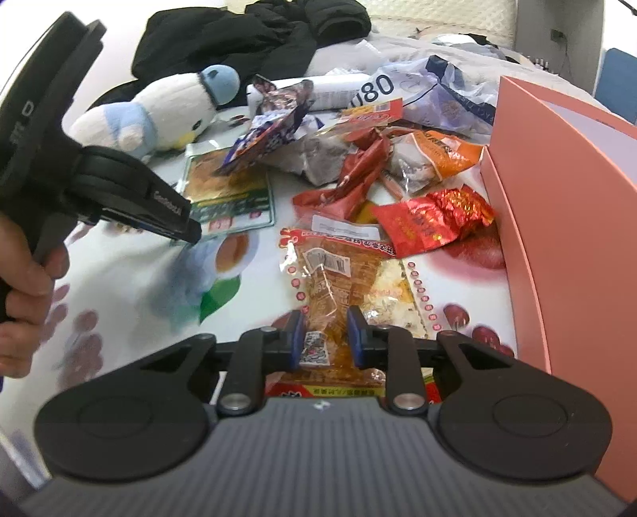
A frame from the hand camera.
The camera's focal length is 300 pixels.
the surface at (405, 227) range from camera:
22.5 centimetres
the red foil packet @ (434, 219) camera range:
23.1 centimetres
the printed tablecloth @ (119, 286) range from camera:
19.7 centimetres
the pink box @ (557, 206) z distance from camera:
12.3 centimetres
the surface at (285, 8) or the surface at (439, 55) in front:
the surface at (439, 55)
